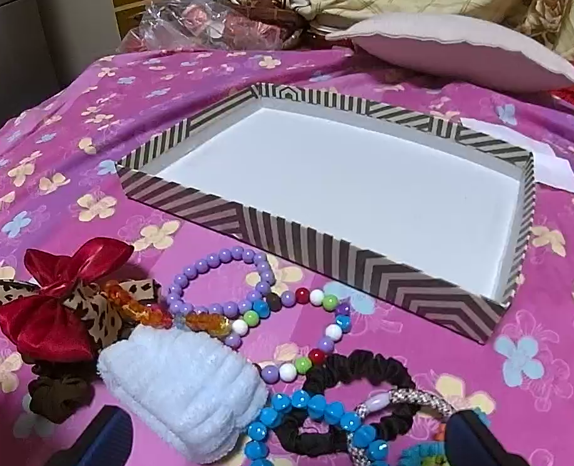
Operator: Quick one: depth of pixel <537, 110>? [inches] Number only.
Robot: 18.1
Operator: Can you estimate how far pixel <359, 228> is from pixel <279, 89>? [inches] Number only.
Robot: 9.8
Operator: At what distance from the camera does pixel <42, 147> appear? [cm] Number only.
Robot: 49.2
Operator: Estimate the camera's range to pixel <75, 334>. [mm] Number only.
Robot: 176
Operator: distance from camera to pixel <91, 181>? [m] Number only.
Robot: 0.384
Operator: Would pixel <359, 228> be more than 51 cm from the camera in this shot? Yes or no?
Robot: No.
